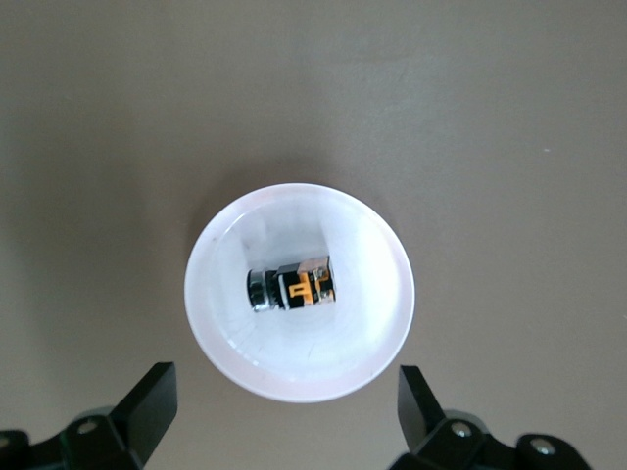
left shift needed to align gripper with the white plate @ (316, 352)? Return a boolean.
False
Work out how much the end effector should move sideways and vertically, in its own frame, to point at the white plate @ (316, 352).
1.3cm right; 6.0cm down
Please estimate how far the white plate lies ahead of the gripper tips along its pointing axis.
15.9cm
